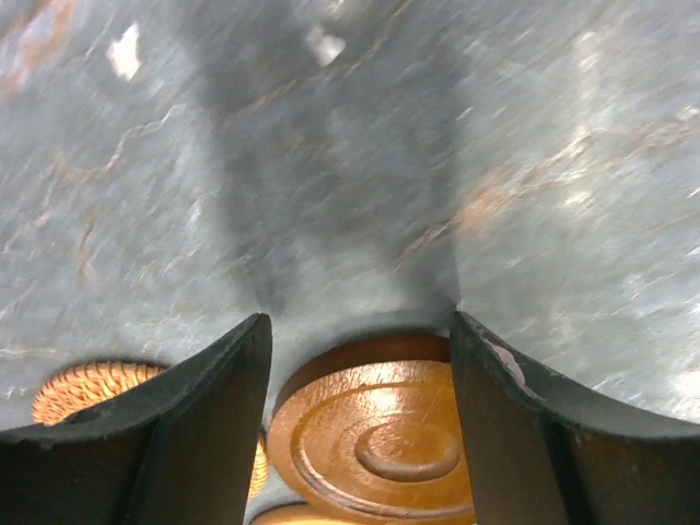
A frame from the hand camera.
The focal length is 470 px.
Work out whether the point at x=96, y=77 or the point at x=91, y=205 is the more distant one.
the point at x=91, y=205
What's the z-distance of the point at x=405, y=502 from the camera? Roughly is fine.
20 cm
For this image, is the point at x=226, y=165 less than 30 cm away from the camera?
yes
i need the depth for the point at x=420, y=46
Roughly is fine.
11 cm
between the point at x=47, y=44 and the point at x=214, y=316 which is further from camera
the point at x=214, y=316
